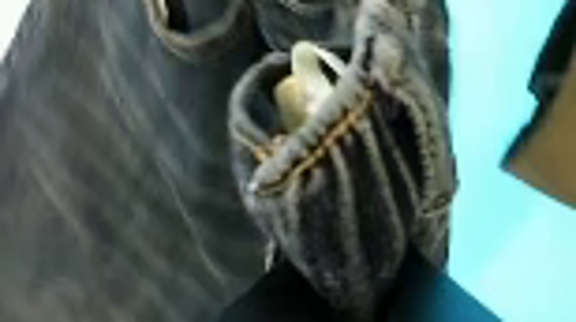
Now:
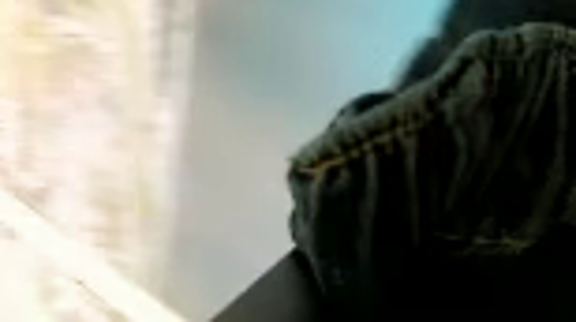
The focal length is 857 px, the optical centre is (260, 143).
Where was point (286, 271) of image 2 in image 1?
on the gripper
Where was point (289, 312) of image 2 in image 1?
on the gripper
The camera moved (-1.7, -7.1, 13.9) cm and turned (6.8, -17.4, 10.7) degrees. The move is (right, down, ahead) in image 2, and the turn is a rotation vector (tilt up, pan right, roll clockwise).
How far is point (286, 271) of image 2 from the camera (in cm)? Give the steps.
In image 1: it moves with the camera, so can't triangulate
Estimated depth: about 13.8 cm
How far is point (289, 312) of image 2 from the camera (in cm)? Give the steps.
In image 1: it moves with the camera, so can't triangulate
Estimated depth: about 12.4 cm
